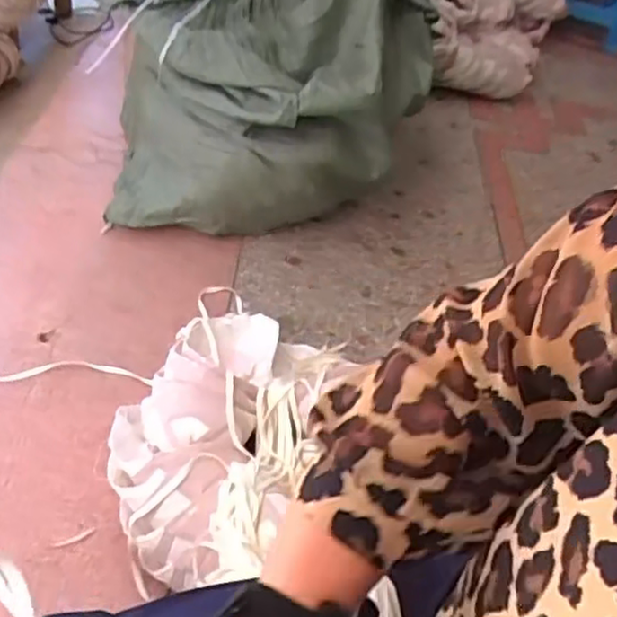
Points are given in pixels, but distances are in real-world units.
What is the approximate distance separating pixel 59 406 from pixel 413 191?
3.145 ft

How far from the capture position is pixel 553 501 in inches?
10.72

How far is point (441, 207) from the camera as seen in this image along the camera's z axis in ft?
5.226

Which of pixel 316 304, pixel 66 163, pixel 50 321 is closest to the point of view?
pixel 50 321

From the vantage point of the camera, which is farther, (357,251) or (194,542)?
(357,251)

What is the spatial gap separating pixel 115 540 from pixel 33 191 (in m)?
0.754

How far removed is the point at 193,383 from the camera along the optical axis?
91.0 cm

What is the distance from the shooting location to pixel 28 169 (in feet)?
4.473

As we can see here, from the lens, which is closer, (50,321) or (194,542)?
(194,542)

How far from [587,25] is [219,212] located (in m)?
1.776

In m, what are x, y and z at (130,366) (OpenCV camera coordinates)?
(-0.290, 0.095, 1.097)

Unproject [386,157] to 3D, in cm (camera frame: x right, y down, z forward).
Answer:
(14.3, -27.8, 125.7)

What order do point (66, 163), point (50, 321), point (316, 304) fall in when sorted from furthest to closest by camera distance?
1. point (66, 163)
2. point (316, 304)
3. point (50, 321)

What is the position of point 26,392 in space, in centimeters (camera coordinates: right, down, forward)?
(-43.2, 13.0, 102.2)

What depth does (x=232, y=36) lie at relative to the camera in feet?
3.733

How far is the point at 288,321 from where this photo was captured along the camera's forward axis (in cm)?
123.4

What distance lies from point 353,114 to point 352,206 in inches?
12.29

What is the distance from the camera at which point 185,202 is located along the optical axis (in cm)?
121.9

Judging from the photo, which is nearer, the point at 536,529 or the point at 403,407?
the point at 536,529

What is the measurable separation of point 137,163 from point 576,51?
169.7cm

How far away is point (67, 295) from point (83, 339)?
11.2 centimetres

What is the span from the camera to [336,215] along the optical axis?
4.728 ft

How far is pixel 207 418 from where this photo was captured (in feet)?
2.911
